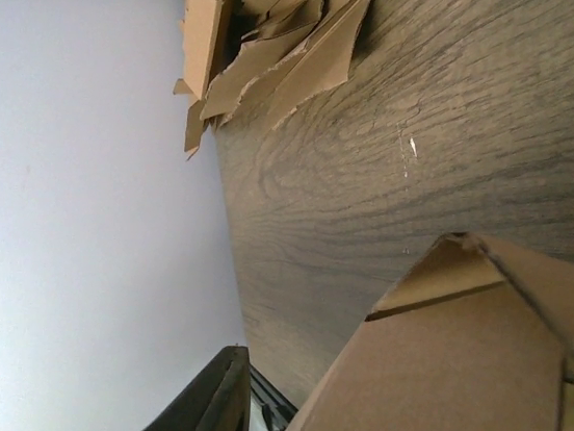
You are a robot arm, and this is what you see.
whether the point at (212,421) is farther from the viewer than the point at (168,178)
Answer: No
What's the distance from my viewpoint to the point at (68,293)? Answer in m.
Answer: 0.659 meters.
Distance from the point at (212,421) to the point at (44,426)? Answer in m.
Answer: I'd say 0.734 meters.
